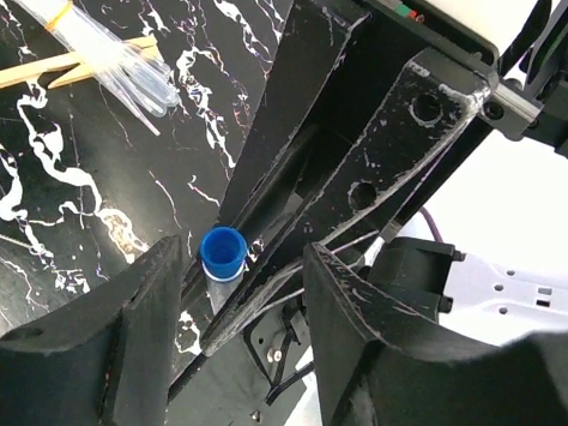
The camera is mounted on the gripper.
Which of the two, the spot at (x=418, y=207) or the spot at (x=286, y=258), is further from the camera? Use a full sentence. Answer: Of the spot at (x=418, y=207) and the spot at (x=286, y=258), the one sitting further away is the spot at (x=418, y=207).
is the spot at (x=508, y=211) nearer to camera compared to the spot at (x=234, y=141)
Write 1 for yes and 0 for no. Answer: 0
Work out which of the spot at (x=448, y=197) and the spot at (x=242, y=245) is closer to the camera. Use a full sentence. Answer: Between the spot at (x=448, y=197) and the spot at (x=242, y=245), the one more in the foreground is the spot at (x=242, y=245).
Tell me how far into the scene the spot at (x=101, y=271) sits, measured from the camera. No need to be exact. Use a full sentence. Answer: The distance between the lens and the spot at (x=101, y=271) is 32 centimeters.
